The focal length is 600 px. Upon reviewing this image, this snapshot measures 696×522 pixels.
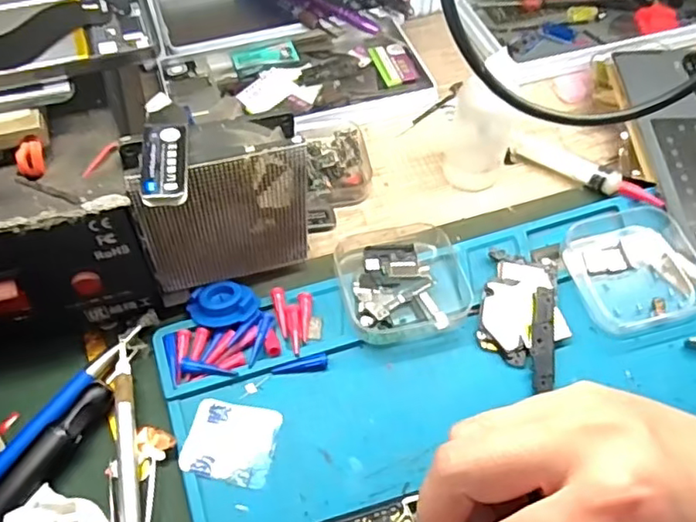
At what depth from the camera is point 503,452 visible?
7.92 inches

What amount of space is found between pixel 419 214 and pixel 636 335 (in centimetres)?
13.4

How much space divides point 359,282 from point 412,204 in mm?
77

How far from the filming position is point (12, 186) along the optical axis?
246 millimetres

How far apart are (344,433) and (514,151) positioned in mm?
215

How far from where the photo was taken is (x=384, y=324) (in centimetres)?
30.2

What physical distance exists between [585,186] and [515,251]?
7.4cm

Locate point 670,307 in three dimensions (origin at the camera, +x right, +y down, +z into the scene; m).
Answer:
(0.166, 0.025, 0.320)

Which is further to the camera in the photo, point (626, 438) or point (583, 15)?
point (583, 15)

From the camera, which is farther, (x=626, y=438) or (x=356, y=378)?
(x=356, y=378)

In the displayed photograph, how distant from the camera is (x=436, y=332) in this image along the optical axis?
30.5cm

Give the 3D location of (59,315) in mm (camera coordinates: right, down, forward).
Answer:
(-140, 27, 282)

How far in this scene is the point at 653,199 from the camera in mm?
357

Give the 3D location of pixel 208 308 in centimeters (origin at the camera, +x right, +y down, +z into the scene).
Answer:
(-7.2, 2.5, 30.3)

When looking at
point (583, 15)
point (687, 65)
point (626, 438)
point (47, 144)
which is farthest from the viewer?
point (583, 15)

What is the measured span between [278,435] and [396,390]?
61mm

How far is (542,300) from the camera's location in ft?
1.016

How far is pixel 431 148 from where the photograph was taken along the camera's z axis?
398mm

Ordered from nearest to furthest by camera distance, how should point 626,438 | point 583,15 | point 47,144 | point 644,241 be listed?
point 626,438 → point 47,144 → point 644,241 → point 583,15

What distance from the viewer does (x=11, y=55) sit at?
0.831ft

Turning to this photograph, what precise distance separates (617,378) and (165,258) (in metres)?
0.229

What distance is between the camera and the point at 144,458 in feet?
0.856
